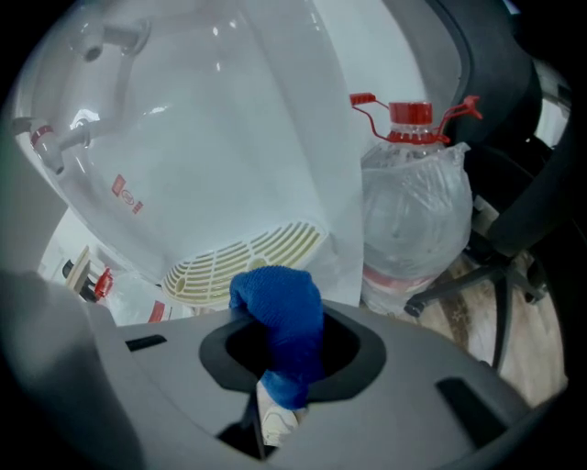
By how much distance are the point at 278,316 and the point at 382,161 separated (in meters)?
0.216

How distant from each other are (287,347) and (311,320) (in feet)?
0.066

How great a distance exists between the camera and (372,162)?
177 mm

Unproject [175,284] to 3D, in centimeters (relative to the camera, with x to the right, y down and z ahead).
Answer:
(-13.8, 6.0, 12.5)

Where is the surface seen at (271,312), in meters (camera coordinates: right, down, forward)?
(-0.013, 0.044, 0.069)

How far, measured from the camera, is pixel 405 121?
0.117 meters

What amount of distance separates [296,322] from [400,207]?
0.579 feet

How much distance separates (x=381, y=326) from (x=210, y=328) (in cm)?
9.0

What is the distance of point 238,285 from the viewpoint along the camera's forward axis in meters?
0.084

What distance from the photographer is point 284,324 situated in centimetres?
6.7

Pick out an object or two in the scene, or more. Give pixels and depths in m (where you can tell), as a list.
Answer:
- blue cloth [278, 311]: 0.069 m
- bagged water bottle [412, 220]
- white water dispenser [183, 156]

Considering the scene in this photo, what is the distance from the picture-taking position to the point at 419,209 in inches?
5.24

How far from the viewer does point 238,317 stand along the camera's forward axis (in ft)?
0.229

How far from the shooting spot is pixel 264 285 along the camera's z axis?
0.075 m

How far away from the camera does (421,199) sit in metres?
0.131
